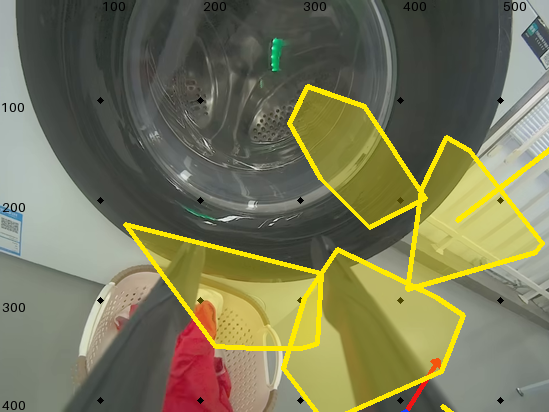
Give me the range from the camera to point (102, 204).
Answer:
around 14.5 inches
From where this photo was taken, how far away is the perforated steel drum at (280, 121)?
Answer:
around 15.8 inches
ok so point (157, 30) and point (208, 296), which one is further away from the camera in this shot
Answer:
point (208, 296)
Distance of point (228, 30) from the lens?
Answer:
around 13.3 inches
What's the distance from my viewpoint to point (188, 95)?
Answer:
around 14.9 inches
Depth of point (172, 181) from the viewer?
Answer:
around 15.2 inches
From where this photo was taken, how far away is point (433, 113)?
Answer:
around 12.8 inches
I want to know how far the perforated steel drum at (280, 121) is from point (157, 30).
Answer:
around 7.3 inches
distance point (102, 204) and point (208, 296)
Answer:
around 8.1 inches
